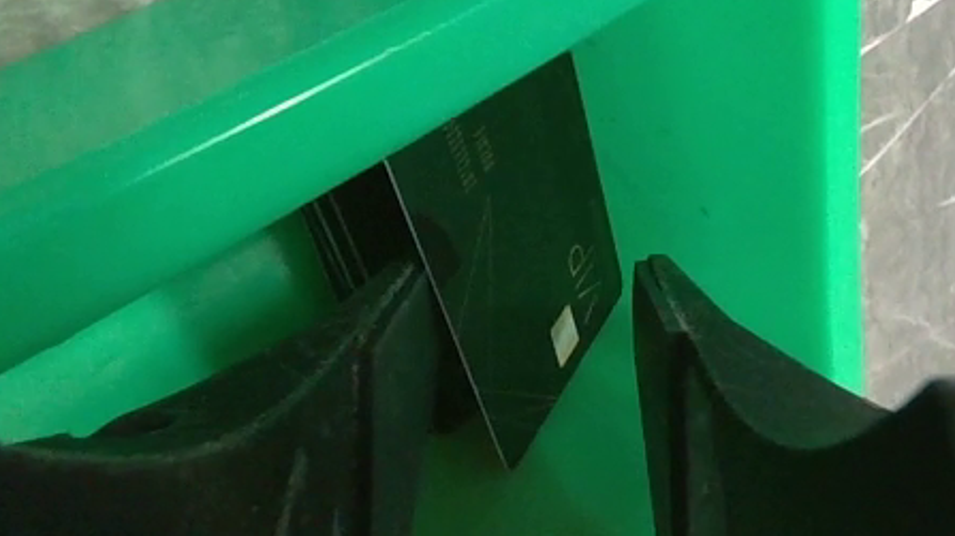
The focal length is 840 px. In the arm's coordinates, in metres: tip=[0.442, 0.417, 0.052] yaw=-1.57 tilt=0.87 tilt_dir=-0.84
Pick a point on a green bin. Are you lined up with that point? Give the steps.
Green bin: at (90, 242)
Where the gripper would land if lowered vertically: (519, 240)
Gap right in the picture ~ -0.077 m
Gap up in the picture ~ 0.041 m
Picture right, in the arm's axes = (cos(yaw), sin(yaw)) = (cos(-1.57), sin(-1.57)) = (0.001, -1.000)
Picture up, in the arm's axes = (-sin(yaw), cos(yaw)) = (1.000, 0.001)
Move = gap right * picture right + gap up * picture up = -0.077 * (0.001, -1.000) + 0.041 * (1.000, 0.001) = (0.041, 0.077) m
Target = tip + move = (0.442, 0.417) + (0.041, 0.077) = (0.483, 0.494) m
Length of the move = sqrt(0.041**2 + 0.077**2) = 0.087 m
Lined up (within 0.02 m)? 0.087 >= 0.02, so no
